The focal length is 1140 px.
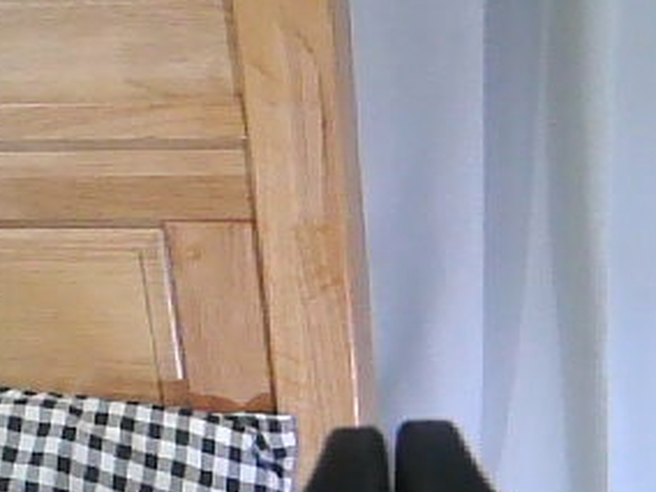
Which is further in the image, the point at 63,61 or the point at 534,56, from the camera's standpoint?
the point at 534,56

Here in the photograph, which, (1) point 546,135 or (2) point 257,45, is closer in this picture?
(2) point 257,45

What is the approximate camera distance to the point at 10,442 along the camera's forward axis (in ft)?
2.545

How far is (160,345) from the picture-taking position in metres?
0.794

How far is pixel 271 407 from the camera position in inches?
31.41

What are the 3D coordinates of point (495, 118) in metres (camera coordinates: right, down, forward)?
(0.122, -0.092, 0.822)

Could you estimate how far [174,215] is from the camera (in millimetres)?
753

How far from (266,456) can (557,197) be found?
0.878 feet

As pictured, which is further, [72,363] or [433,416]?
[433,416]

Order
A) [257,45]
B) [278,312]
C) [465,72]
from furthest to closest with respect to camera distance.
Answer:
1. [465,72]
2. [278,312]
3. [257,45]

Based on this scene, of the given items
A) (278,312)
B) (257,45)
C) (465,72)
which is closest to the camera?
(257,45)

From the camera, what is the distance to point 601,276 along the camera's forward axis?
2.475 feet

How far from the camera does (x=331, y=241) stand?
0.729m

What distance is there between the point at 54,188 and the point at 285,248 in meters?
0.159

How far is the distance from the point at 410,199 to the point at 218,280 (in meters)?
0.166

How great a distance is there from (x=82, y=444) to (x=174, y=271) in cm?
13.0

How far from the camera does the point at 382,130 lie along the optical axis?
83.2cm

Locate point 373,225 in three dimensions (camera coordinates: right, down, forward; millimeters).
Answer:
(34, -15, 847)

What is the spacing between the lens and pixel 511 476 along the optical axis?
34.50 inches

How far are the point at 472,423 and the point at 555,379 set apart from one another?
0.264 feet

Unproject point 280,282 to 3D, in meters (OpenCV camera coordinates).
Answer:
(-0.030, 0.024, 0.746)

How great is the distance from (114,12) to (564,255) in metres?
0.343

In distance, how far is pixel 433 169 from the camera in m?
0.839
